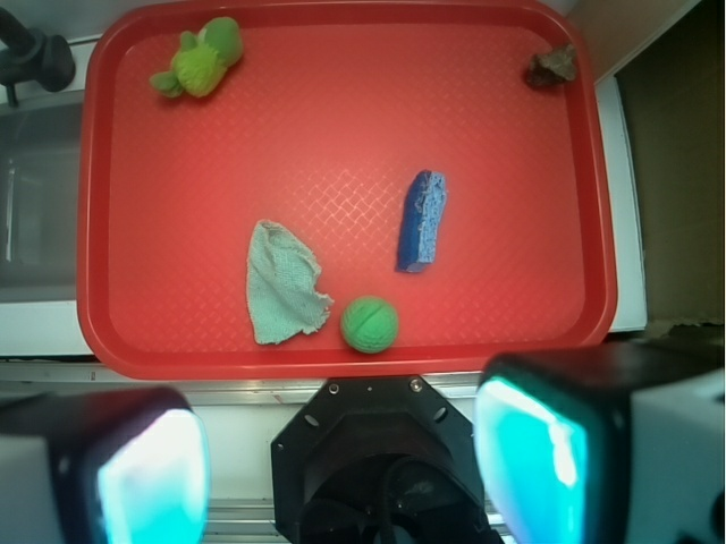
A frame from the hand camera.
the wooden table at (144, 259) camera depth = Can't see any wooden table.
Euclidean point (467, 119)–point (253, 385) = 26.7 centimetres.
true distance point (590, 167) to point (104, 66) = 39.8 centimetres.
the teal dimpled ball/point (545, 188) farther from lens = Point (545, 188).
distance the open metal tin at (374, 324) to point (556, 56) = No open metal tin in view.
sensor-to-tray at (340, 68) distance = 29.6 centimetres.
